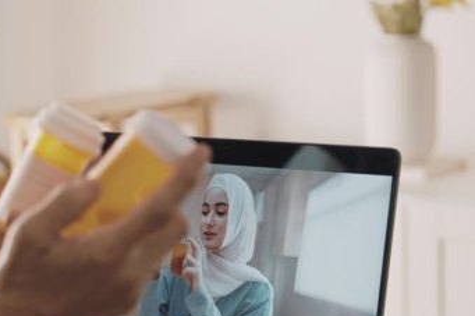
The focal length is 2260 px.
Q: longest dimension the white vase seen at <401, 96>
Measure in feet.
A: It's about 0.6 ft long.
Q: Estimate depth: the white bottle cap seen at <160, 135>. Measure in feet.
A: The camera is 4.7 ft from the white bottle cap seen at <160, 135>.
Q: In the real world, how wide is the white vase seen at <401, 96> in feet?
A: Best guess: 0.3 ft.
Q: Which one is less deep in the scene, the yellow pill bottle seen at <133, 169> or the white vase seen at <401, 96>?
A: The yellow pill bottle.
Q: With the gripper opened to 0.06 ft, will the yellow pill bottle seen at <133, 169> fit between the fingers? Answer yes or no.
A: No
Q: The yellow pill bottle seen at <133, 169>, length end to end in feet?
A: 0.3 ft, roughly.
